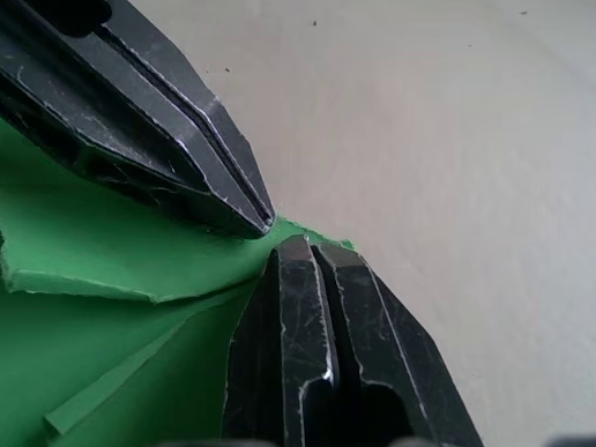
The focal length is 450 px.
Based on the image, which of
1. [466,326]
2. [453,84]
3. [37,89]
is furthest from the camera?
[453,84]

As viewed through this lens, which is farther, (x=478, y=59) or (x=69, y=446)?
(x=478, y=59)

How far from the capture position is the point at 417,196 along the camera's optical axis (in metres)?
0.12

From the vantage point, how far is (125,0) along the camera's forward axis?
8.9 cm

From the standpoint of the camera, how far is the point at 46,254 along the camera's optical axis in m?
0.09

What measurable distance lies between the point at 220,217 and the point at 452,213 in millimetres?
60

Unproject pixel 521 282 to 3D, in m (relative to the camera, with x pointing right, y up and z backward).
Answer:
(0.054, -0.014, -0.111)

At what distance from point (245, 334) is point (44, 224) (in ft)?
0.18

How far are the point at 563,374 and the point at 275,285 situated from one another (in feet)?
0.23

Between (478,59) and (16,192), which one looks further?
(478,59)

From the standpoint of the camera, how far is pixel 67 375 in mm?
88

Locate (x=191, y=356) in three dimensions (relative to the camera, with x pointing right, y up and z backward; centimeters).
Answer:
(-2.2, -2.7, -9.2)

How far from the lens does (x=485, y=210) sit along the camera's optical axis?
4.69 inches

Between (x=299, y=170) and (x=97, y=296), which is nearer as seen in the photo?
(x=97, y=296)

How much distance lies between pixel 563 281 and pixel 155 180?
0.10 meters

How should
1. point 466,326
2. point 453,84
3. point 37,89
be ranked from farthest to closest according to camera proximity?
point 453,84 → point 466,326 → point 37,89

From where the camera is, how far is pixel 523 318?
107 mm

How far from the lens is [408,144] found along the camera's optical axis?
12.6 centimetres

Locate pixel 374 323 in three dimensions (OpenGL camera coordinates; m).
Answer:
(0.011, -0.015, -0.069)

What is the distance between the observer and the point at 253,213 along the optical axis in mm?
98

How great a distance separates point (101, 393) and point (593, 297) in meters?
0.11

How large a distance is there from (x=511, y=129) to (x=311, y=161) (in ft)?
0.20

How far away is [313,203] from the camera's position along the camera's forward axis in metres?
0.12
